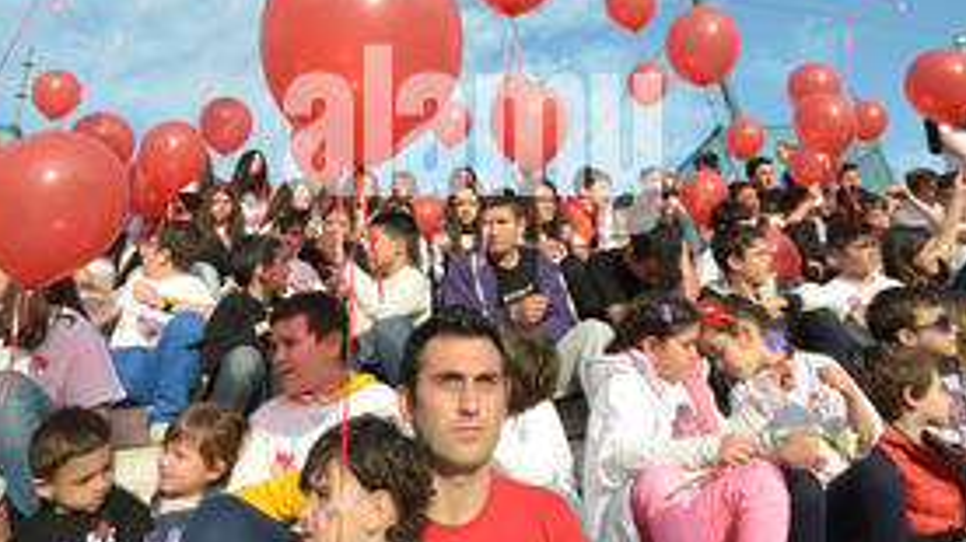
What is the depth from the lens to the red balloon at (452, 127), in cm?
544.9
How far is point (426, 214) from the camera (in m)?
5.648
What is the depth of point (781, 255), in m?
4.859
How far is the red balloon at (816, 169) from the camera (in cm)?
565.4
